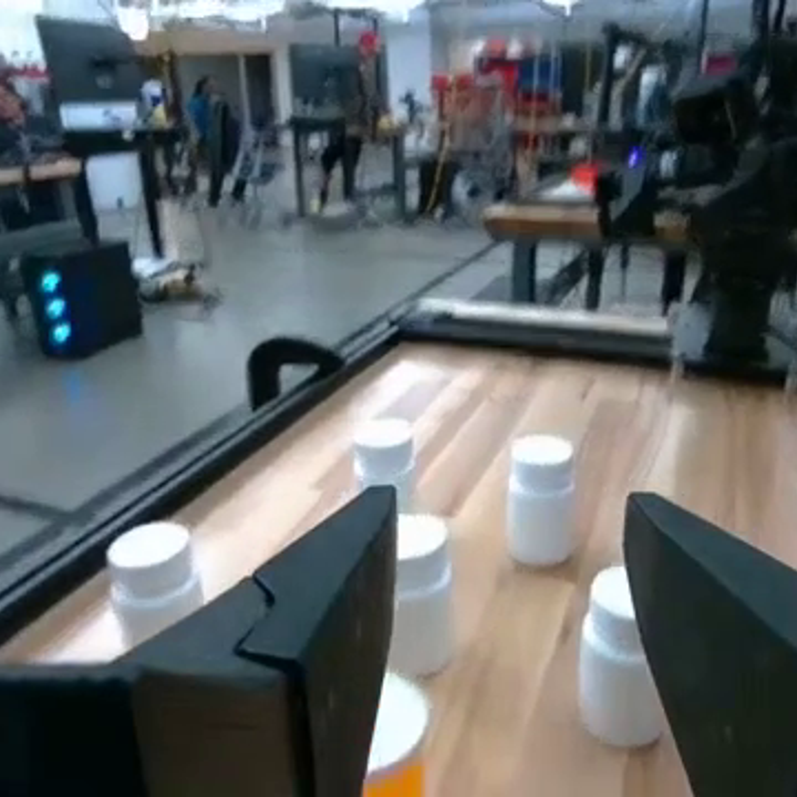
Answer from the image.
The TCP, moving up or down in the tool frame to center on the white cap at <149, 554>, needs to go 12.1 centimeters down.
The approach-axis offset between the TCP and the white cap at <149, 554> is 18.8 centimeters.
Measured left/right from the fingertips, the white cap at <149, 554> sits 15.2 centimeters left.
